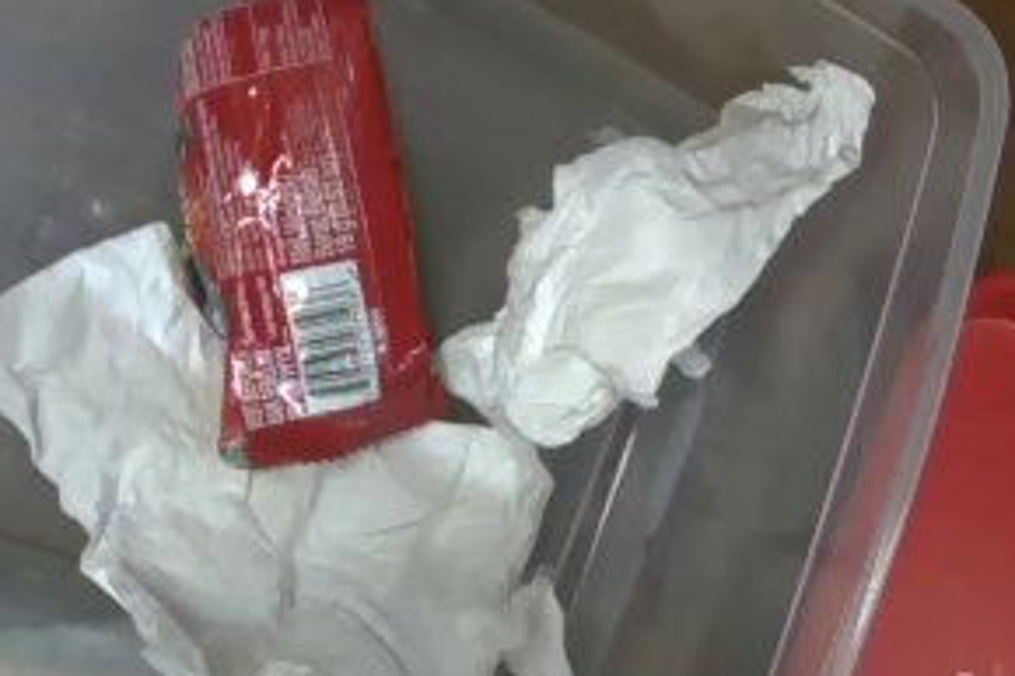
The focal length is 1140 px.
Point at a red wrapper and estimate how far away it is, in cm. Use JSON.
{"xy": [295, 197], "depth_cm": 24.9}
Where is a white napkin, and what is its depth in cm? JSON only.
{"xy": [327, 572], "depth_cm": 26.1}
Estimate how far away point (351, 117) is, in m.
0.251
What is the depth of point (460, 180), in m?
0.300
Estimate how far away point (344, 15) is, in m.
0.252
